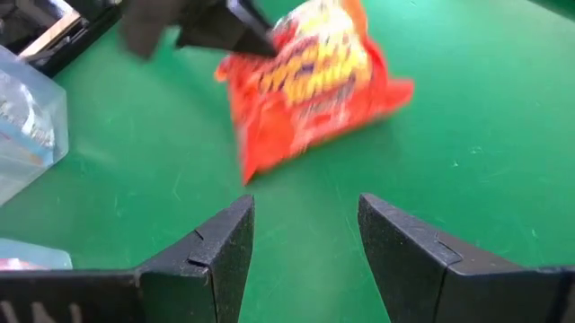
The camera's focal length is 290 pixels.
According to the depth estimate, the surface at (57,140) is 0.39 m from the camera.
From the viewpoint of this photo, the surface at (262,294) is 0.21 m away.
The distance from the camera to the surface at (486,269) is 0.06 m.
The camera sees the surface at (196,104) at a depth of 0.32 m.
